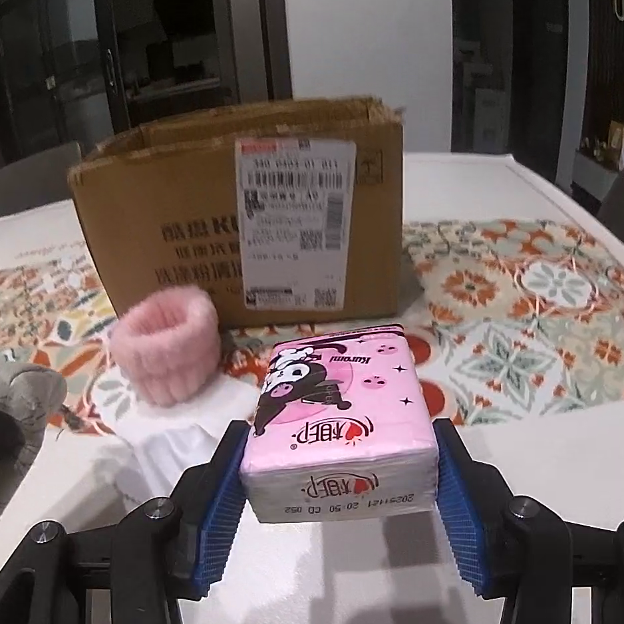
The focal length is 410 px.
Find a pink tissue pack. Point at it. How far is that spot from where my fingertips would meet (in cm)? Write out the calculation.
Where the fingertips would meet: at (342, 433), depth ≈ 12.9 cm
Pink tissue pack: at (342, 443), depth ≈ 9.7 cm
Ahead = object depth - fingertip depth = 9.7 - 12.9 = -3.2 cm
Right of the fingertips ≈ 0.0 cm
Down from the fingertips ≈ -0.7 cm
Total distance = √(ahead² + right² + down²) = √((-3.2)² + 0.0² + (-0.7)²) = 3.3 cm
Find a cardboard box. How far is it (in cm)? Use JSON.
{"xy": [157, 187], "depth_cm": 23.6}
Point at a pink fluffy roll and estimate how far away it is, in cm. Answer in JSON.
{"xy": [165, 346], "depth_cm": 22.8}
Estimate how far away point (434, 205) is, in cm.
49.0
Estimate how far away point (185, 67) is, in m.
2.956
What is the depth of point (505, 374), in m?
0.262
